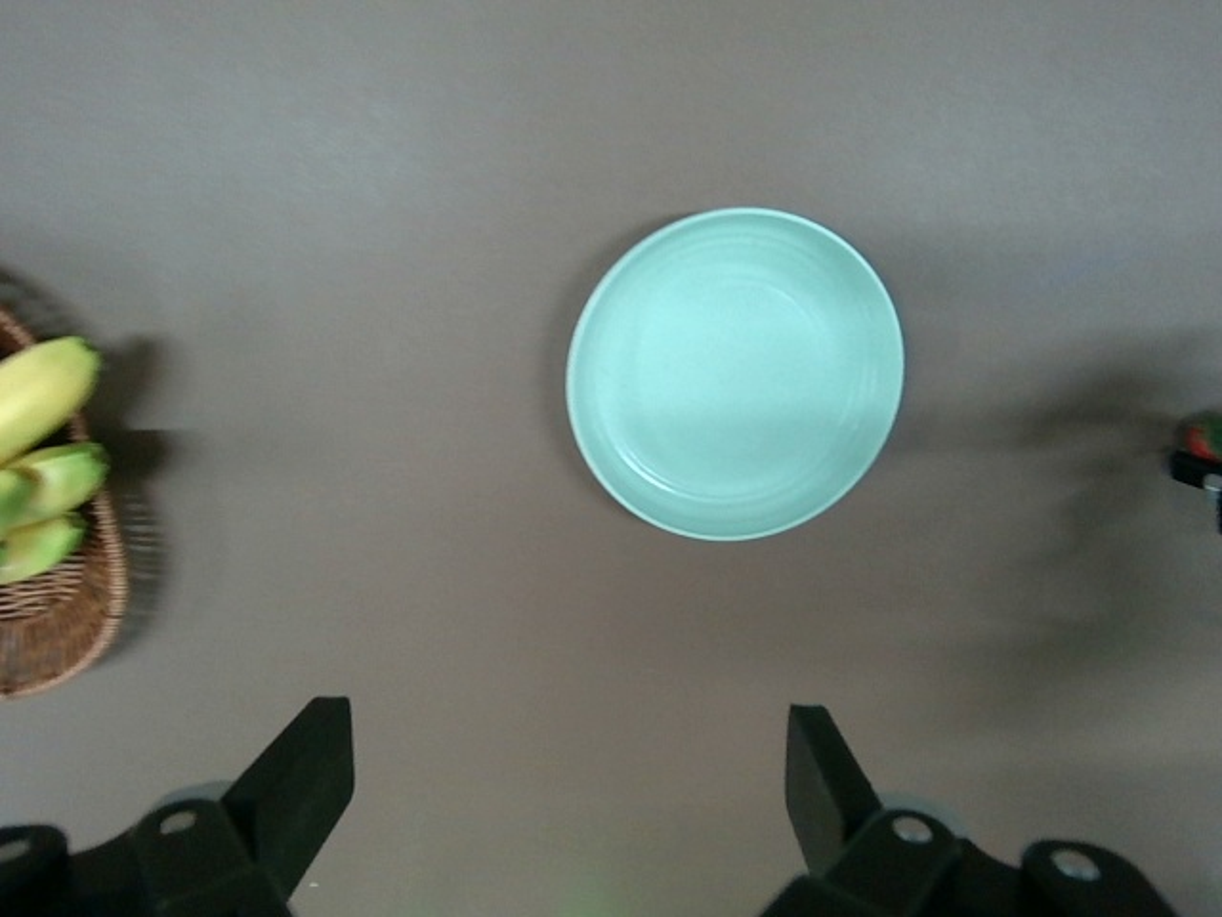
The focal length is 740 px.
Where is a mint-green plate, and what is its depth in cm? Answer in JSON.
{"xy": [736, 354], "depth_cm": 45.2}
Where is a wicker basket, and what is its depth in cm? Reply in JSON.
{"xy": [62, 616], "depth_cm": 47.6}
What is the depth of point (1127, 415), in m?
0.48
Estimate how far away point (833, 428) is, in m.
0.47
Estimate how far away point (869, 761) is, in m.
0.56
